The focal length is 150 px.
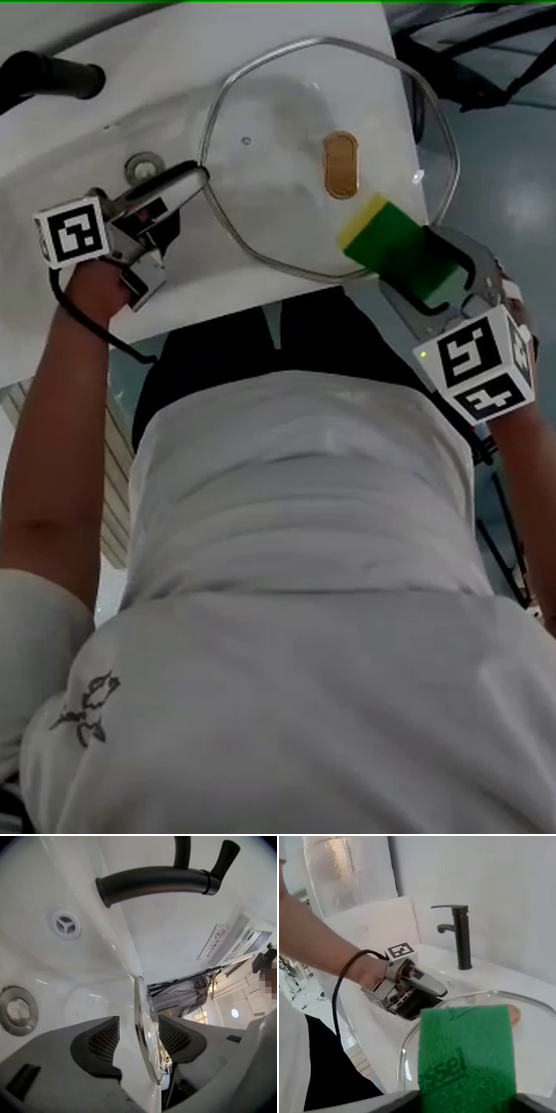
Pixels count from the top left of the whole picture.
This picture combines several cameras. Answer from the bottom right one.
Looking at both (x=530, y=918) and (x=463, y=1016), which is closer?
(x=463, y=1016)

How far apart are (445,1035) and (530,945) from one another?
352mm

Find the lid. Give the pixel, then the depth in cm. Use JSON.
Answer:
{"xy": [546, 1031], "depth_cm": 18.1}

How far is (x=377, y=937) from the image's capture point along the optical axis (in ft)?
2.367

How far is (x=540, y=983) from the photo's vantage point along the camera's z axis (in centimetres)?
28.6

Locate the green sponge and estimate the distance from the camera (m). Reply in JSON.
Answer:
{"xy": [464, 1100], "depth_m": 0.067}

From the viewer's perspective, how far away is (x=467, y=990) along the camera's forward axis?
391 millimetres

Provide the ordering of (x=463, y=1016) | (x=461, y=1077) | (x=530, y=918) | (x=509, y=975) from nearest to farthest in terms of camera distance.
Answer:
(x=461, y=1077) → (x=463, y=1016) → (x=530, y=918) → (x=509, y=975)

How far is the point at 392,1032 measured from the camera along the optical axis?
29.6cm

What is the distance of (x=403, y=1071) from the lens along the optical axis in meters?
0.209

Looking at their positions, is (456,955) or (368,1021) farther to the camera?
(456,955)

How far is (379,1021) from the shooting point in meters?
0.336

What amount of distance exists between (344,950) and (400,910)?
478 millimetres

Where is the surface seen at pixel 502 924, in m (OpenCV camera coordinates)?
(0.219, -0.147, 0.369)

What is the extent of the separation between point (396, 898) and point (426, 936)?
9.10 inches

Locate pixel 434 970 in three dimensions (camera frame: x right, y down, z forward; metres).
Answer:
(0.054, -0.014, 0.504)

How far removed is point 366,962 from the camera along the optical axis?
1.165 feet

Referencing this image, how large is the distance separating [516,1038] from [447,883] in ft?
1.768

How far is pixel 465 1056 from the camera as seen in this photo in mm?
83
